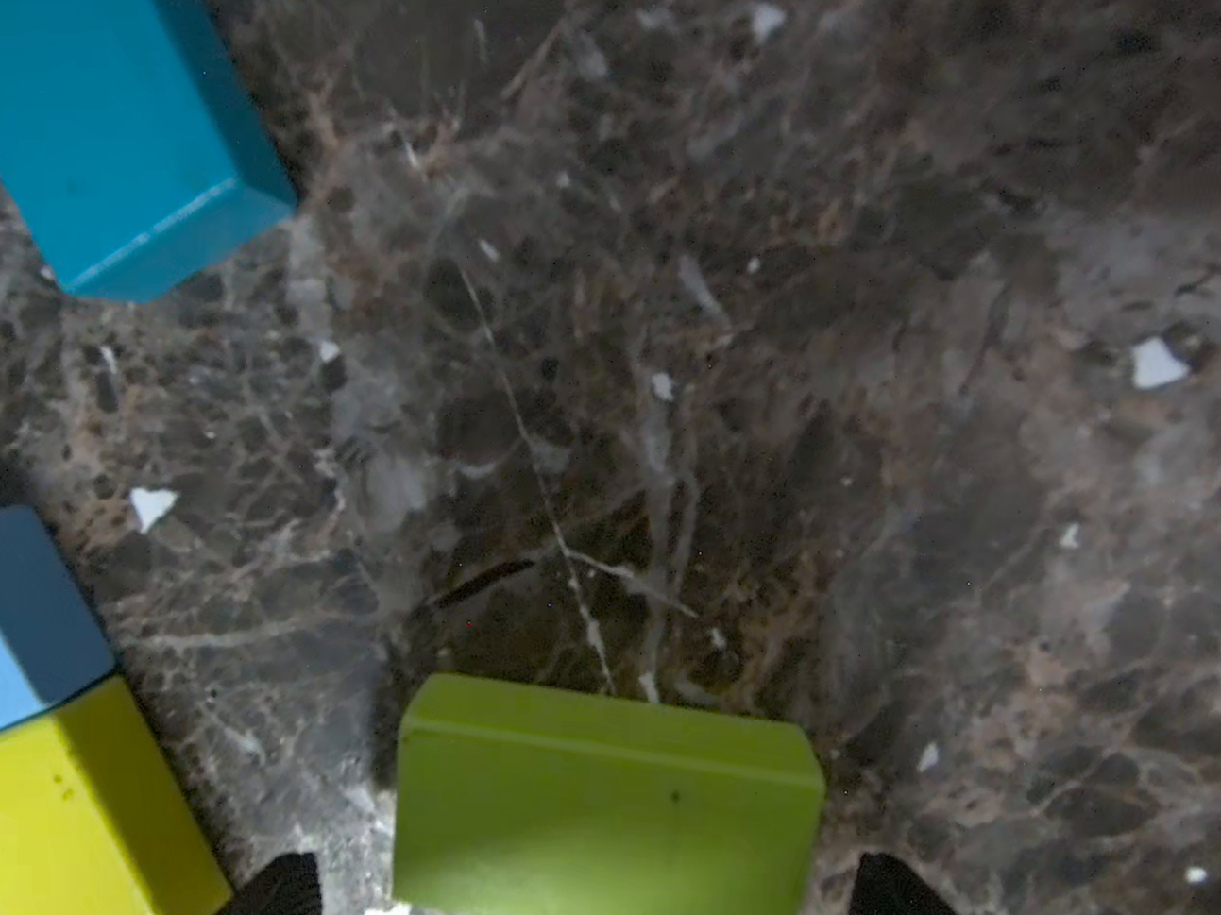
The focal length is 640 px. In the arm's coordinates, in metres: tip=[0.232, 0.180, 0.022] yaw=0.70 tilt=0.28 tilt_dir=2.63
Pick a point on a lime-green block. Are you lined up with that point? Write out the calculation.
Lime-green block: at (606, 812)
Going straight down, the gripper lands at: (586, 874)
Error right in the picture ≈ 0.003 m
Error up in the picture ≈ 0.012 m
Picture right, in the arm's axes = (cos(yaw), sin(yaw)) = (cos(0.70), sin(0.70)) = (0.765, 0.644)
Picture up, in the arm's axes = (-sin(yaw), cos(yaw)) = (-0.644, 0.765)
Move = error right × picture right + error up × picture up = 0.003 × (0.765, 0.644) + 0.012 × (-0.644, 0.765) = (-0.005, 0.011) m
New position = tip + move = (0.232, 0.180) + (-0.005, 0.011) = (0.227, 0.191) m
Length of the move = √((-0.005)² + 0.011²) = 0.012 m
Lined up (within 0.02 m)? 0.012 < 0.02, so yes
